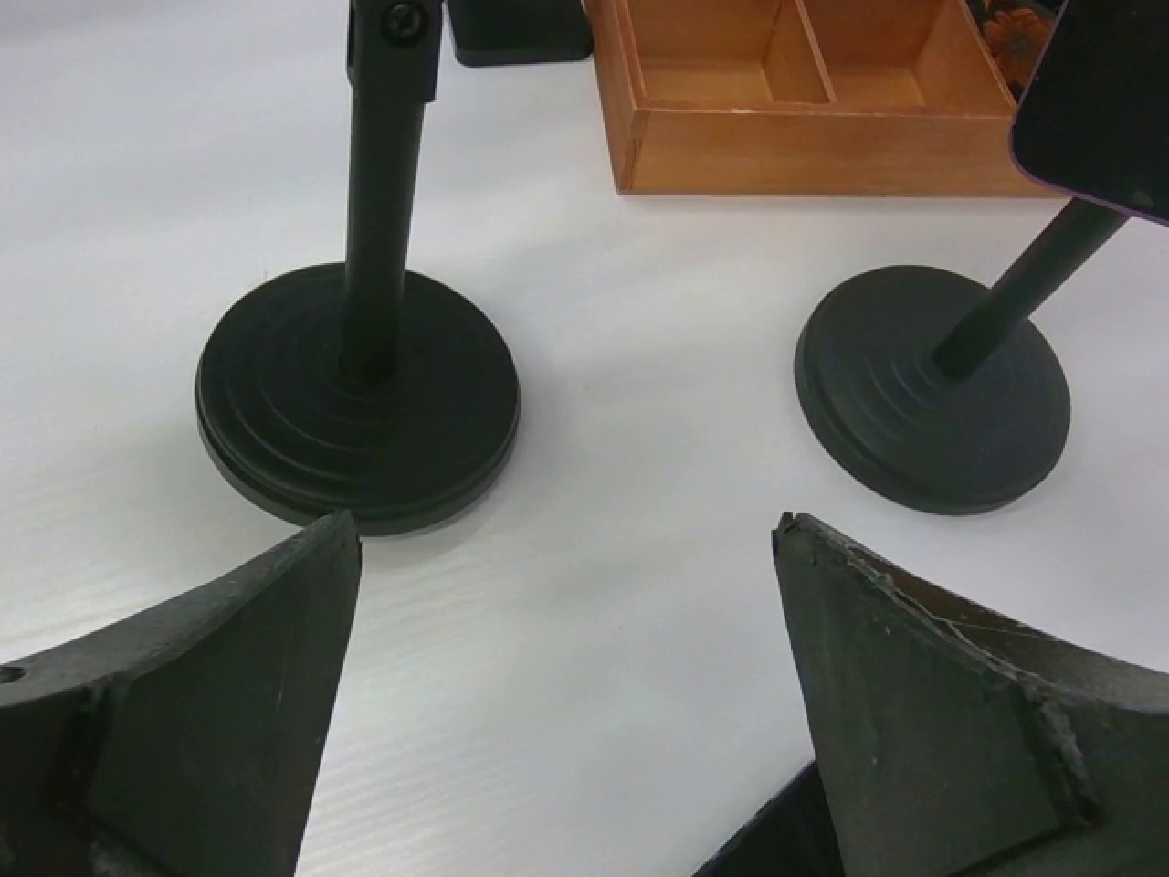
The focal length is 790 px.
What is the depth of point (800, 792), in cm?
24.8
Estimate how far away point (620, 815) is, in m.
0.245
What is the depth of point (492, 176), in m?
0.358
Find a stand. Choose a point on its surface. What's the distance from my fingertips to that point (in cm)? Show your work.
Where the fingertips would meet: pixel (566, 530), depth ≈ 15.0 cm
Stand: pixel (930, 384), depth ≈ 30.9 cm
Forward = object depth − fingertip depth = 30.9 − 15.0 = 15.9 cm
Right of the fingertips ≈ 14.1 cm
Down from the fingertips ≈ -3.9 cm
Distance = √(forward² + right² + down²) = √(15.9² + 14.1² + (-3.9)²) = 21.6 cm
